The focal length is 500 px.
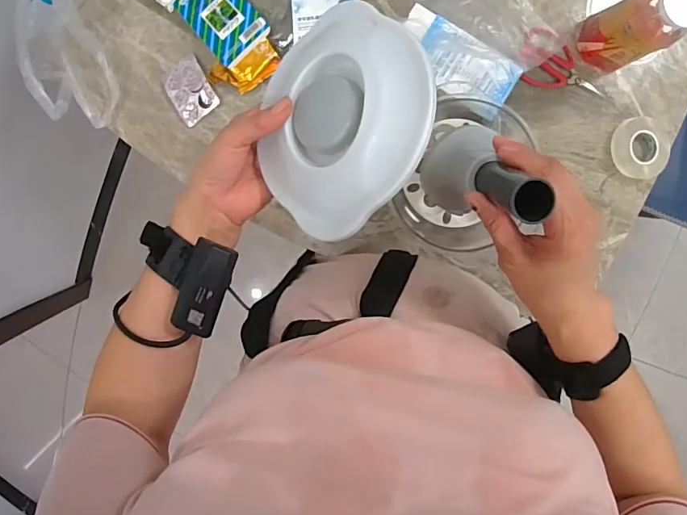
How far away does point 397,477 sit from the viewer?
233 millimetres

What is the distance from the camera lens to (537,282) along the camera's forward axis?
31.8 centimetres

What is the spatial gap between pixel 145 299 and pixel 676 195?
92.9 cm

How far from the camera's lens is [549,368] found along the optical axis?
375 mm

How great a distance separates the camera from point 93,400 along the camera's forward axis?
0.37 meters

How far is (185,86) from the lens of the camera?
54.5cm

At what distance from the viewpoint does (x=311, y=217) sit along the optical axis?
1.192ft

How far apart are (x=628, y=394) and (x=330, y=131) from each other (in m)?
0.30

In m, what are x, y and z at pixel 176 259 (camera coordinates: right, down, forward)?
(-0.133, 0.004, 0.380)

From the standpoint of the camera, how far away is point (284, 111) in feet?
1.18

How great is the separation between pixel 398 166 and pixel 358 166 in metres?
0.03

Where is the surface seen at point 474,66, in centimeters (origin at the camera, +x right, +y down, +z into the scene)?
(13.6, -20.6, 49.3)

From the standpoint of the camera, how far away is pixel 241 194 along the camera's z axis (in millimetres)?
392

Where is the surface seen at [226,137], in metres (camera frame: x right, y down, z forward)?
(-0.092, -0.088, 0.368)

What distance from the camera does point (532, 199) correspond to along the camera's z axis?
26.8 cm
